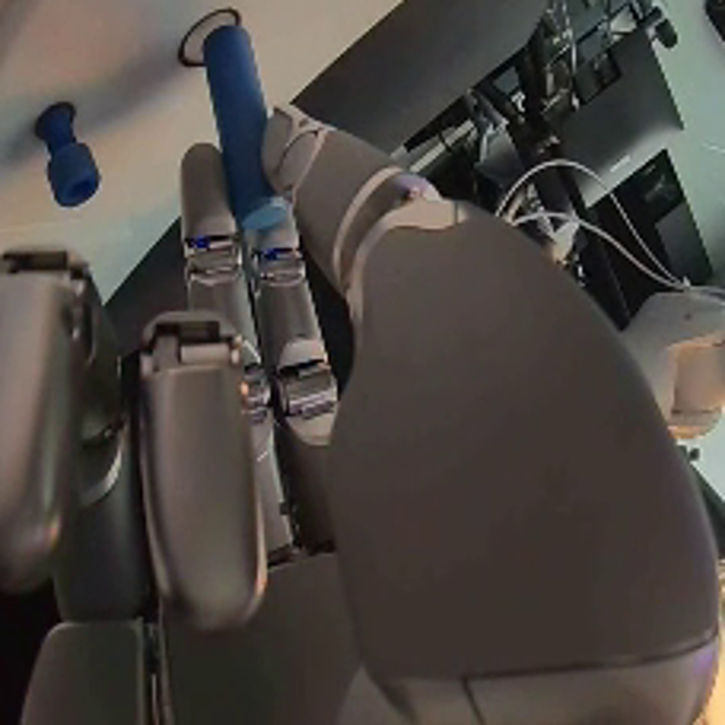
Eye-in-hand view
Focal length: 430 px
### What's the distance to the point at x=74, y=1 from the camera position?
roughly 2.7 inches

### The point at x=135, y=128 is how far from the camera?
roughly 5.0 inches

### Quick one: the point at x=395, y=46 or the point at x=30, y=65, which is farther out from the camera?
the point at x=395, y=46

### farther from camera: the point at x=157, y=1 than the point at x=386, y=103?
no

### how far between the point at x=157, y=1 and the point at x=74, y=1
roughly 1.0 inches

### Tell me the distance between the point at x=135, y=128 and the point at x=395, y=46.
roughly 7.5 inches

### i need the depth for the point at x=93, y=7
roughly 2.9 inches

